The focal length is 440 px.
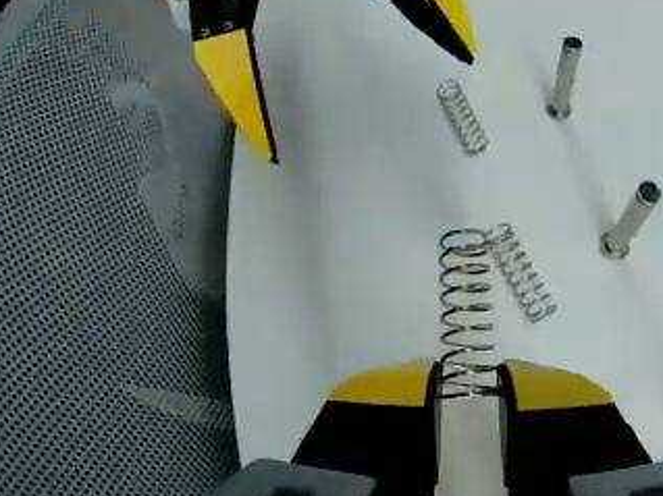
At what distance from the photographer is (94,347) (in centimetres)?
20.6

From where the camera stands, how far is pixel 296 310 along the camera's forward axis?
0.772 ft

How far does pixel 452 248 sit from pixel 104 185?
202 millimetres

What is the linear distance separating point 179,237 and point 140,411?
115 millimetres

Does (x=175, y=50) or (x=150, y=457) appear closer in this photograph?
(x=150, y=457)

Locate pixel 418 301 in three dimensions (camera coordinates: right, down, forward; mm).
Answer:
(43, 28, 220)

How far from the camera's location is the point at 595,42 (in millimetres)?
280

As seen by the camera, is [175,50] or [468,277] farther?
[175,50]

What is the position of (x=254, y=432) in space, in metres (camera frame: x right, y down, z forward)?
(-0.043, 0.092, 0.206)

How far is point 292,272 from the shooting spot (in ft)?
0.81

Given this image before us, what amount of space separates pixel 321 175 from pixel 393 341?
115 mm

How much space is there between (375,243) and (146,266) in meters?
0.14

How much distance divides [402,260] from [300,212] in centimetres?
7.0

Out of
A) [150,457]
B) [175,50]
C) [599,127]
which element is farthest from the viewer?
[175,50]

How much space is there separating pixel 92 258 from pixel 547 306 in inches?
9.51

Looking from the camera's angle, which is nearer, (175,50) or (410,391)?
(410,391)

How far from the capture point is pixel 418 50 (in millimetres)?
312

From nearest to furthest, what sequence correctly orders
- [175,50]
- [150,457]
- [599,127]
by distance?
[150,457] < [599,127] < [175,50]

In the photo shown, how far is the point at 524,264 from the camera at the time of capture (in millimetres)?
214

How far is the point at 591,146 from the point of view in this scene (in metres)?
0.24

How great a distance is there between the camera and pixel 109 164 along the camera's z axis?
24.1 cm

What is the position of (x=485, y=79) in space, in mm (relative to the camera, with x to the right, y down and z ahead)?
(106, -120, 283)

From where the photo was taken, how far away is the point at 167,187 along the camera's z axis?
27.9cm
